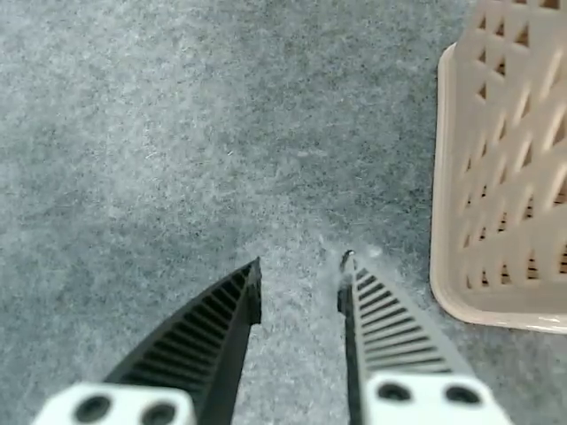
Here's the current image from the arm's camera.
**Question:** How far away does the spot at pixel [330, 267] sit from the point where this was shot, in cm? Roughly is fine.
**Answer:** About 19 cm

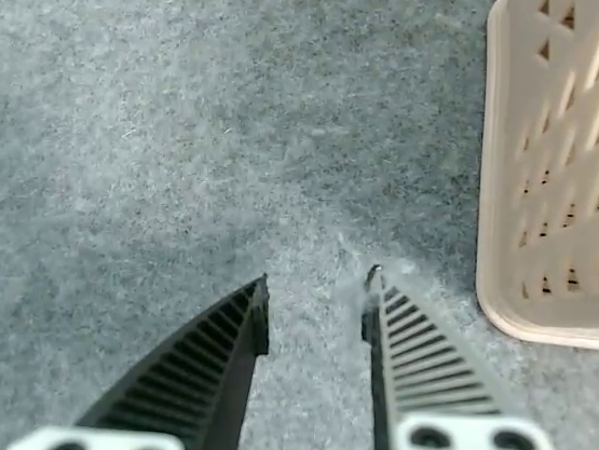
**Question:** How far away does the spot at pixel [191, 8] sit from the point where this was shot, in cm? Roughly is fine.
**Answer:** About 22 cm

